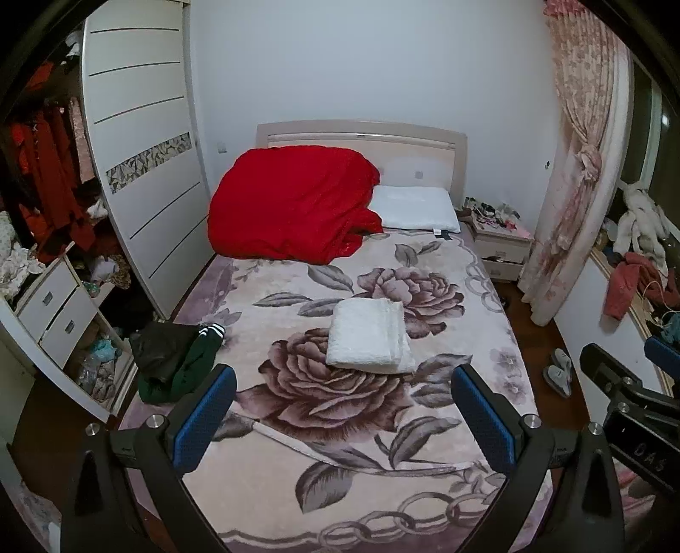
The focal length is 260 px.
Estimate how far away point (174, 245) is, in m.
1.49
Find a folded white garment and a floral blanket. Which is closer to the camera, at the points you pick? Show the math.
Folded white garment: at (370, 336), depth ≈ 76.3 cm
Floral blanket: at (340, 426), depth ≈ 63.9 cm
Comparison: 63.9 < 76.3
Closer: floral blanket
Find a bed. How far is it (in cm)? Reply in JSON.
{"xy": [446, 430], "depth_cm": 61.0}
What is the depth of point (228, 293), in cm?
103.7
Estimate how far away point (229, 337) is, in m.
0.86
